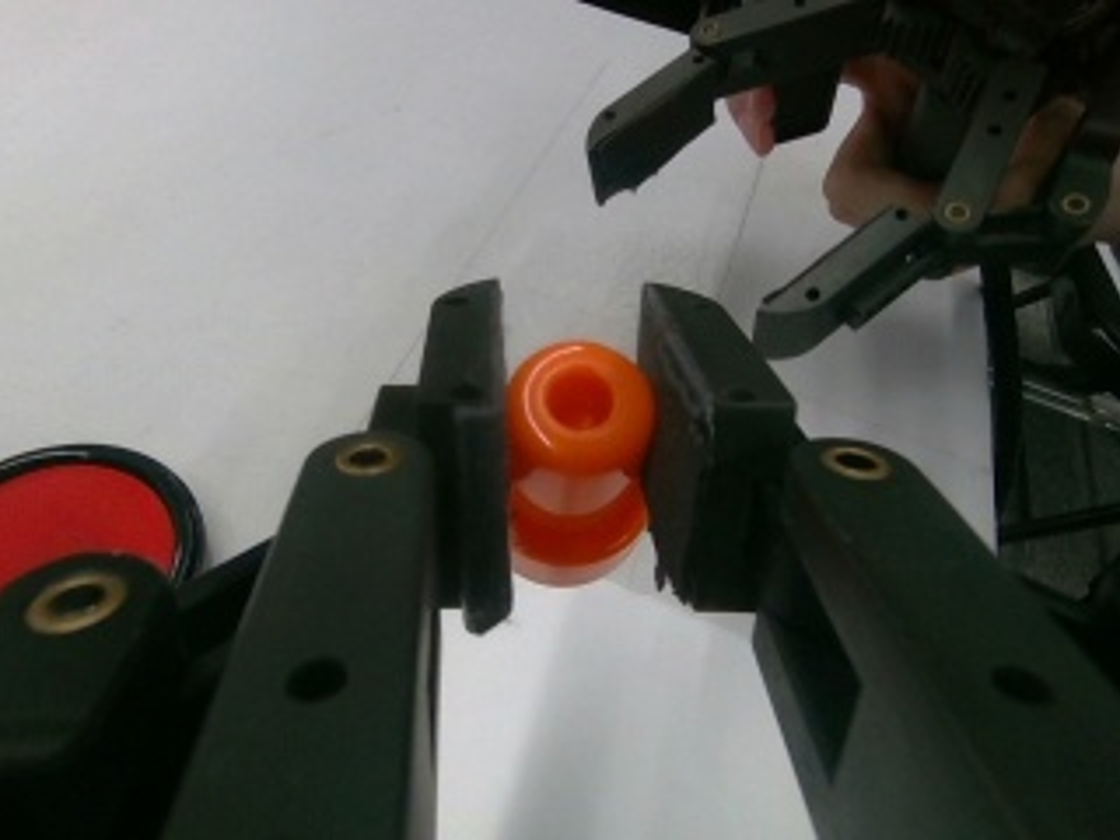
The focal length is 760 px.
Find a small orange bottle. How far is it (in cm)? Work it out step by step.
Pixel: (582, 411)
Opposite edges: (581, 344), (581, 582)
Apparent size = 582 - 344 = 238 px
Real size: about 3.4 cm
Depth = focal length * real size / apparent size = 760 * 3.4 / 238 = 10.9 cm
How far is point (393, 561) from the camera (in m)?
0.062
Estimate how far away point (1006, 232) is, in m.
0.164
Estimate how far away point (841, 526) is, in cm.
6.7
